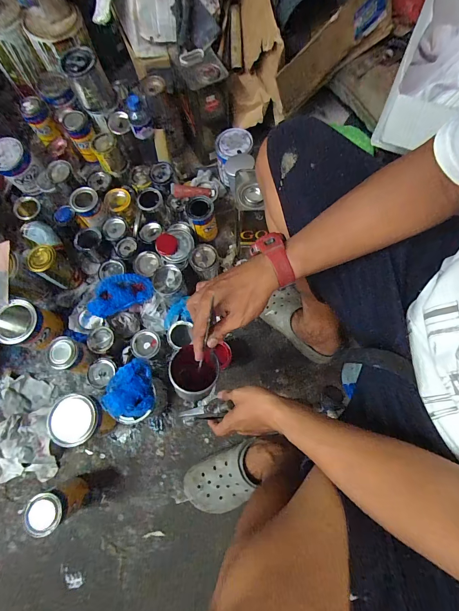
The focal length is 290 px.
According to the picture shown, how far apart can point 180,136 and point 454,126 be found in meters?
0.761

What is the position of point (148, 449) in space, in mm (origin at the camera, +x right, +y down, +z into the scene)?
(-201, 356, 726)

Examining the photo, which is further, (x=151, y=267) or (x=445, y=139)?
(x=151, y=267)

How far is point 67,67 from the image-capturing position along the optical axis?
28.72 inches

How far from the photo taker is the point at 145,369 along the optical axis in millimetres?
646

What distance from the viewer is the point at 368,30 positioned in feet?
2.285

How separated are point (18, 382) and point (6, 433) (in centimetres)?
12.6

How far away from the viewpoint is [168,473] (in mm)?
710

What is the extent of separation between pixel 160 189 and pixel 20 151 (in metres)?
0.387

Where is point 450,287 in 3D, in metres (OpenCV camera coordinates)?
(0.233, -0.019, 0.309)

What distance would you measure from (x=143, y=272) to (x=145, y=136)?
37.6 cm

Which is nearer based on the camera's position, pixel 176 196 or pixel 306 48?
pixel 306 48

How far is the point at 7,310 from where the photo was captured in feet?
2.216

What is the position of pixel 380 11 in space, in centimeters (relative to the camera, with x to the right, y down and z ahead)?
(34.6, -67.7, 67.5)

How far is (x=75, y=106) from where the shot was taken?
0.903 m

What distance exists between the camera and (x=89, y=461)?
720 mm

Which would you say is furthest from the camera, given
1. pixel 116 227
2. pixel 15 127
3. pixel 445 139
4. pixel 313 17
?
pixel 15 127

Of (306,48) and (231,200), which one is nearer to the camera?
(306,48)

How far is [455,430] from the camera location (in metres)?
0.307

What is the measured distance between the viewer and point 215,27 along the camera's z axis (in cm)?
73.5

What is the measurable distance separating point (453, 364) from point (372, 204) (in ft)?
0.621

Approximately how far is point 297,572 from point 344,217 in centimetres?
36.5

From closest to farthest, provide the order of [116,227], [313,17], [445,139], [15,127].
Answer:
[445,139] < [313,17] < [116,227] < [15,127]
